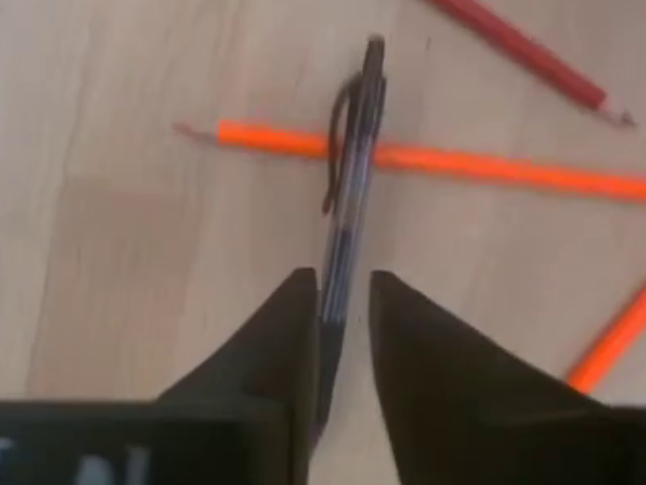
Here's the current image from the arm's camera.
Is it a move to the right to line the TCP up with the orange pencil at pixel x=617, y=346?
yes
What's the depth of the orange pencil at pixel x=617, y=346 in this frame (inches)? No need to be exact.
Its depth is about 7 inches.
